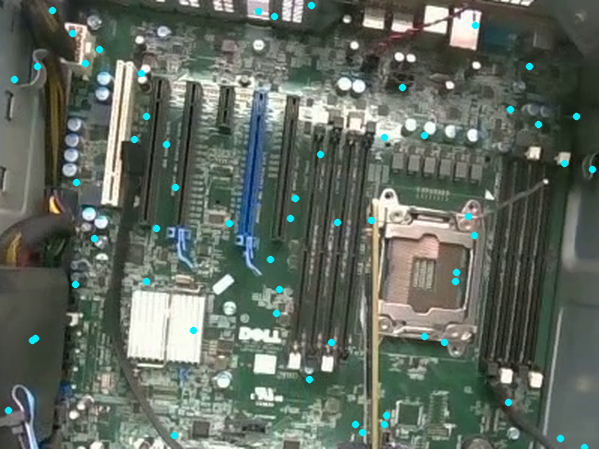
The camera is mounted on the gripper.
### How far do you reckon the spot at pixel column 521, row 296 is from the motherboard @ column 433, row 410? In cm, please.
about 9.5 centimetres

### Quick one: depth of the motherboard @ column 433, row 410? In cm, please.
about 37.4 centimetres

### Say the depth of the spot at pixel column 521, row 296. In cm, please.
about 37.9 centimetres

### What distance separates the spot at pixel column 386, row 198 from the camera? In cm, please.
about 38.0 centimetres

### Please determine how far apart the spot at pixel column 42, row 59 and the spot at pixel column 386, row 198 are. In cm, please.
about 21.3 centimetres

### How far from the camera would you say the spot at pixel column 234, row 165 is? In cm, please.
about 37.8 centimetres

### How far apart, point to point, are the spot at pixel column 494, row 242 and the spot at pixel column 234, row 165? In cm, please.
about 17.5 centimetres

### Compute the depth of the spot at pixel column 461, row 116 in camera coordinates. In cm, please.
about 38.7 centimetres

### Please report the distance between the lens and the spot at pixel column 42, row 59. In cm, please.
about 33.7 centimetres

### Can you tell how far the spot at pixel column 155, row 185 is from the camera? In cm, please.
about 37.0 centimetres

